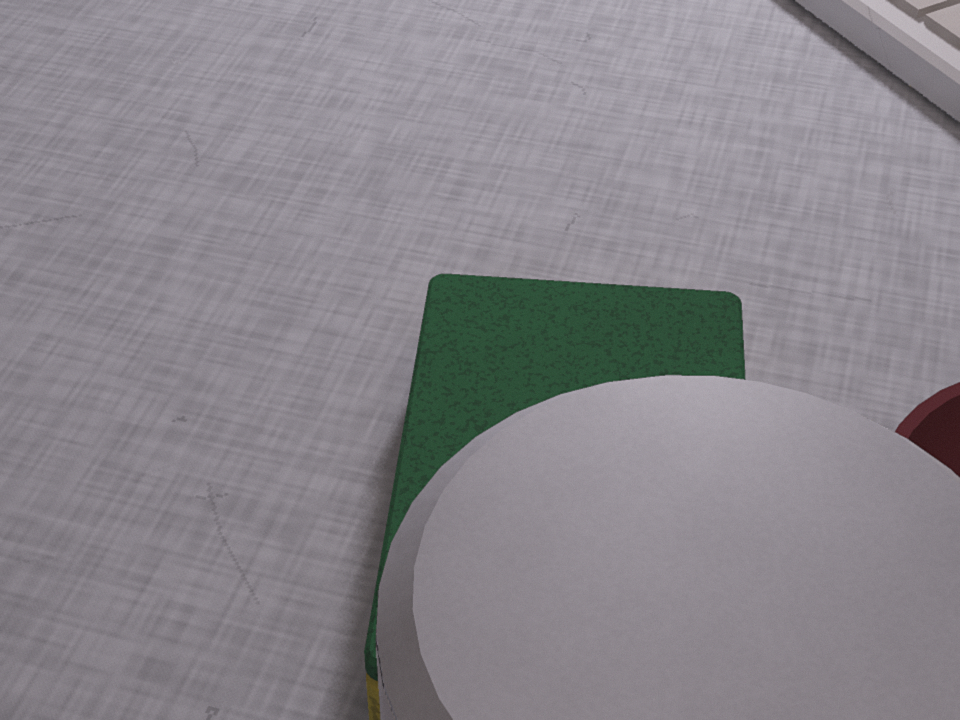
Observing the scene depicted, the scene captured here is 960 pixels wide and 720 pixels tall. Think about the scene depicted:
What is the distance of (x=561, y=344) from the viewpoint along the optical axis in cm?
31.9

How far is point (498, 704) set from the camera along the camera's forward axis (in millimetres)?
155

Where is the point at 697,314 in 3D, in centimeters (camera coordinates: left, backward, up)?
(-4.6, -32.6, 1.0)

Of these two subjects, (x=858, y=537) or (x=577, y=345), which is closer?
(x=858, y=537)

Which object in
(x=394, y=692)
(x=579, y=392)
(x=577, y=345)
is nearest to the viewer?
(x=394, y=692)

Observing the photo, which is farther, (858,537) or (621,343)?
(621,343)

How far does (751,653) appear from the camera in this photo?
0.160 m

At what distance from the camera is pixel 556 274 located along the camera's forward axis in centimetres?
37.3

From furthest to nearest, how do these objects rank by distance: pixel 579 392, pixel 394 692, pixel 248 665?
pixel 248 665, pixel 579 392, pixel 394 692

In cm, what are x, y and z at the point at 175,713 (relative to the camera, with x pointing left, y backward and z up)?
(5.6, -28.3, -6.5)

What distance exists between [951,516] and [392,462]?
17.1 centimetres

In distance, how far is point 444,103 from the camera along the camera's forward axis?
16.77 inches

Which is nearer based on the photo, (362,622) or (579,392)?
(579,392)

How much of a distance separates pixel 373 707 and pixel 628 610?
4.63 inches

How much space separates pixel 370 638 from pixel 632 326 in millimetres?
95

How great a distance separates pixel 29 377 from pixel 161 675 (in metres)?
0.090

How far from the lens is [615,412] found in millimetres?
185

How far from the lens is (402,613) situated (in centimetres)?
16.4

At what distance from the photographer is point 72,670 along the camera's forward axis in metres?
0.289

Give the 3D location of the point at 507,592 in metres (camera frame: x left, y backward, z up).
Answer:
(-0.003, -0.165, -0.025)

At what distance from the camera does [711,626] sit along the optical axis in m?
0.162

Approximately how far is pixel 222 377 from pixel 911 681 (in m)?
0.217

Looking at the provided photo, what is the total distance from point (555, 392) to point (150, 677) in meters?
0.095
